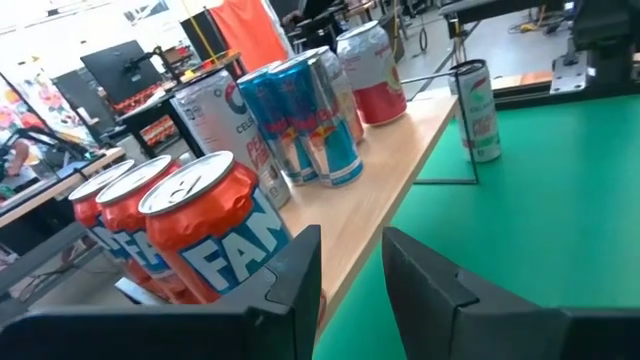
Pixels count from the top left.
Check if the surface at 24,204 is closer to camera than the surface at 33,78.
Yep.
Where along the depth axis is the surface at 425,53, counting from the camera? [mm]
4014 mm.
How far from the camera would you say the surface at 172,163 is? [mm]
222 mm.
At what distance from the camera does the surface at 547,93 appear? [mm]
601 mm.
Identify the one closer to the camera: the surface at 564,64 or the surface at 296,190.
The surface at 296,190.
